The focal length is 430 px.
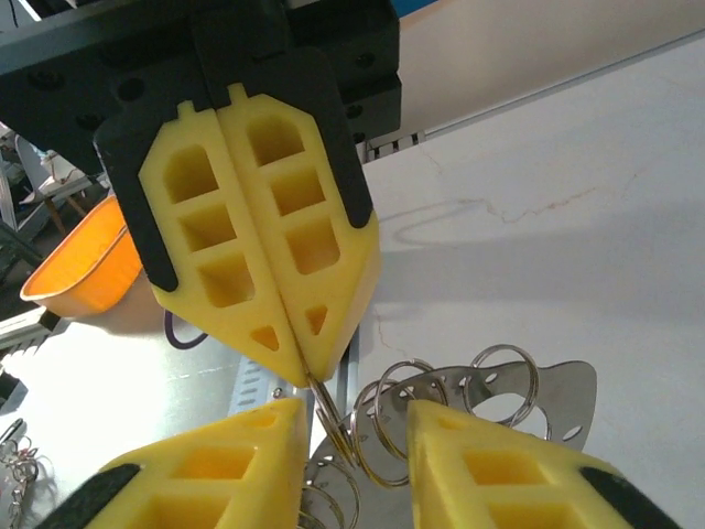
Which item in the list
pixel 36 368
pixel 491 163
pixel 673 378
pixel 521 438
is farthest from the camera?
pixel 36 368

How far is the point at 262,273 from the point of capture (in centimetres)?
9.1

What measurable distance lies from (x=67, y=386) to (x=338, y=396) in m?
0.380

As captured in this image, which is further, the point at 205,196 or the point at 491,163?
the point at 491,163

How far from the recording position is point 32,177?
8.917 ft

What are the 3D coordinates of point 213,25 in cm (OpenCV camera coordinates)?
(-2.9, -5.1, 9.1)

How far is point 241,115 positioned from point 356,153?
0.025m

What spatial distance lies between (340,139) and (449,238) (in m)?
0.352

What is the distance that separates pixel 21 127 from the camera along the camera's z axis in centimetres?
10.3

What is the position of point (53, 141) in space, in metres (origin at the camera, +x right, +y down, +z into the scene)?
(-0.076, -0.032, 0.110)

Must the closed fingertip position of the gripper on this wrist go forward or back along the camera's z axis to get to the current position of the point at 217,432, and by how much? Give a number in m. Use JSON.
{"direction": "back", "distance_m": 0.020}

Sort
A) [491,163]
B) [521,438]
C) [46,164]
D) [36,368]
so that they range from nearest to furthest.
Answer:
[521,438] < [491,163] < [36,368] < [46,164]

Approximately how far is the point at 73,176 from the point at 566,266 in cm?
118.9

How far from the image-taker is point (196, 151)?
9.1 centimetres

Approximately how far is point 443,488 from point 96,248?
31.34 inches

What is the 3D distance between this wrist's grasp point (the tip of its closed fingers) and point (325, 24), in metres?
0.100

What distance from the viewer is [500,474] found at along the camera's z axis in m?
0.073

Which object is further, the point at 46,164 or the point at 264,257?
the point at 46,164

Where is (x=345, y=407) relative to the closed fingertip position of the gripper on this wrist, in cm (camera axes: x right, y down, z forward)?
(-0.5, 8.0, 25.0)

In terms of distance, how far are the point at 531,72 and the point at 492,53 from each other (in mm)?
66

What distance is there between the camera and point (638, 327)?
29.0cm

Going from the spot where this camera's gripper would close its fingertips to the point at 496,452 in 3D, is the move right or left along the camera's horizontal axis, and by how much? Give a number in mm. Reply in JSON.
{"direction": "right", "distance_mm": 23}

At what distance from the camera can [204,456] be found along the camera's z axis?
0.236 ft

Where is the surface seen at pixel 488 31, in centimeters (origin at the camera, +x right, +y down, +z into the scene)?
(18.5, -31.2, 57.5)

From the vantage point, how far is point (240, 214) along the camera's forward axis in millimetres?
90

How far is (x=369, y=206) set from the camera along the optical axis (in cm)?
9.1
